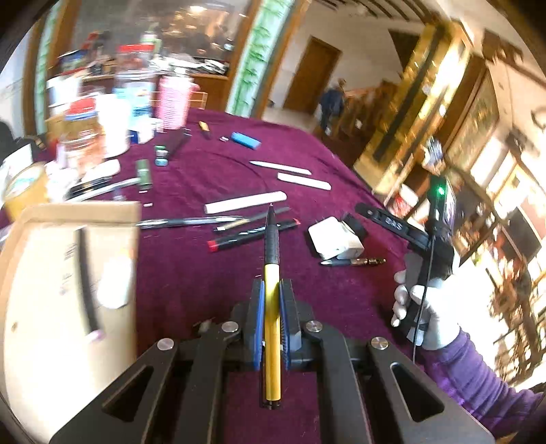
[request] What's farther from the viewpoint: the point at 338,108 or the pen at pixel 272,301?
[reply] The more distant is the point at 338,108.
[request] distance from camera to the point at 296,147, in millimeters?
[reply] I'd estimate 605 millimeters.
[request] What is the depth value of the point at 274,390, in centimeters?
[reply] The depth is 9.0 centimeters.
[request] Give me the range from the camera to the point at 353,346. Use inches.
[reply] 2.6 inches or so.
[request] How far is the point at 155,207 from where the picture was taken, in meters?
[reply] 0.269 meters from the camera.
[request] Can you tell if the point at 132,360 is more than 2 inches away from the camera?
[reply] Yes.
